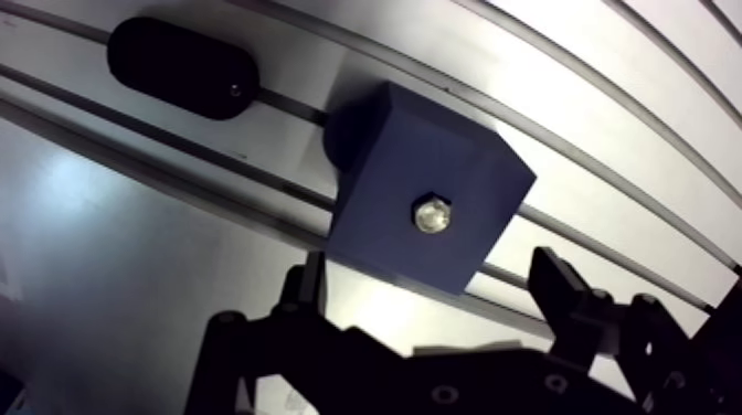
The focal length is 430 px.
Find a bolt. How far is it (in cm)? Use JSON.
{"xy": [431, 213], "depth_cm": 19.0}
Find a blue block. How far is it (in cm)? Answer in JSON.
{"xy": [387, 155], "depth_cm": 18.0}
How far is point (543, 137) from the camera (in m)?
0.250
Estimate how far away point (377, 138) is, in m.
0.179
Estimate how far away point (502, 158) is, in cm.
18.0
